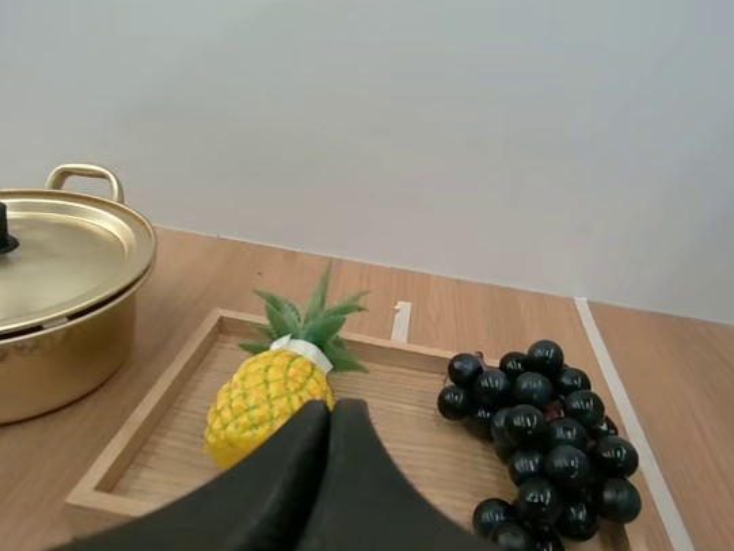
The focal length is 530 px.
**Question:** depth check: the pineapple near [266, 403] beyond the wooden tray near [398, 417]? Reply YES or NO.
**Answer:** NO

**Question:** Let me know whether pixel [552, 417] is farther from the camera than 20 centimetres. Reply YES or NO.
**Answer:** YES

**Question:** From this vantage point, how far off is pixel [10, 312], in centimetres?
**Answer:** 26.2 centimetres

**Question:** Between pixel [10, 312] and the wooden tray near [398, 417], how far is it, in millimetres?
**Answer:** 211 millimetres

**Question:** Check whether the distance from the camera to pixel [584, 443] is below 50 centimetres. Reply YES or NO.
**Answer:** YES

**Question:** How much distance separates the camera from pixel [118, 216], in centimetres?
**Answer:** 35.6 centimetres

